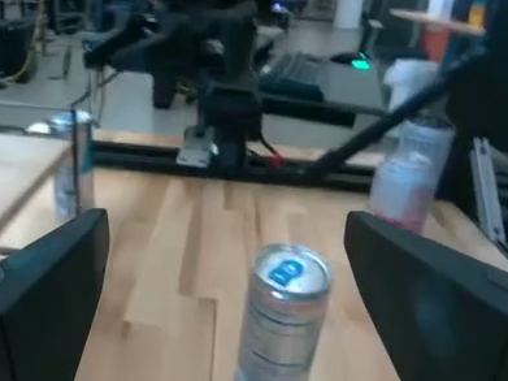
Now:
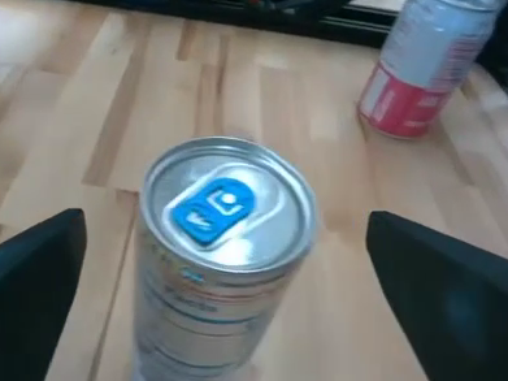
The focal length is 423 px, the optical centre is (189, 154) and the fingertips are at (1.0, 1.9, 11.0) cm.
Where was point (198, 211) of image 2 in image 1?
[278, 272]
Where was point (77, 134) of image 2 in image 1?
[166, 263]
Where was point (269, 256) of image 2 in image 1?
[312, 289]
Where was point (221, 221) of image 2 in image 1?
[288, 275]
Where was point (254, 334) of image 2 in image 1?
[309, 341]
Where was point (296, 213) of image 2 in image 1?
[322, 273]
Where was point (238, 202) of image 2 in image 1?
[295, 268]
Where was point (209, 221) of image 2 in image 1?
[283, 275]
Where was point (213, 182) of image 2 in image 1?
[283, 261]
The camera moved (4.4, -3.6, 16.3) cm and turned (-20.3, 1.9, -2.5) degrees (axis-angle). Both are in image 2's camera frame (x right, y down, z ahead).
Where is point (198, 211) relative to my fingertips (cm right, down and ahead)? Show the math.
In image 1: (278, 272)
Lens distortion: small
With the camera's turn undone = (278, 272) rotated by (20.3, -1.9, 2.5) degrees = (259, 122)
Shift in y = 122 - 211 = -89 px
Pixels from centre = 122 - 154 = -32 px
Depth = (focal length * move down - pixels from centre * move ahead) / shift = (423 * (-3.6) - (-32) * 16.3) / (-89) = (-1522.8 - (-521.6)) / (-89) = -1001.2 / (-89) = 11.2 cm
Right of the camera = (x - centre x) * depth / focal length = (198 - 189) * 11.2 / 423 = 0.2 cm
Down from the camera = (y - centre y) * depth / focal length = (211 - 154) * 11.2 / 423 = 1.5 cm
Offset = (right, down, depth) - fingertips = (0.2, 1.5, 11.2) - (1.0, 1.9, 11.0) = (-0.8, -0.4, 0.2) cm
Between the fingers? yes
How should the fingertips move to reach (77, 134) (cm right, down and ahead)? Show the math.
In image 1: (166, 263)
Lens distortion: small
With the camera's turn undone = (166, 263) rotated by (20.3, -1.9, 2.5) degrees = (151, 109)
Shift in x = 151 - 77 = 74 px
Pixels from centre = 151 - 189 = -38 px
Depth = (focal length * move right - pixels from centre * move ahead) / shift = (423 * 4.4 - (-38) * 16.3) / 74 = (1861.2 - (-619.4)) / 74 = 2480.6 / 74 = 33.5 cm
Right of the camera = (x - centre x) * depth / focal length = (77 - 189) * 33.5 / 423 = -8.9 cm
Down from the camera = (y - centre y) * depth / focal length = (134 - 154) * 33.5 / 423 = -1.6 cm
Offset = (right, down, depth) - fingertips = (-8.9, -1.6, 33.5) - (1.0, 1.9, 11.0) = (-9.9, -3.5, 22.5) cm
Between the fingers? no
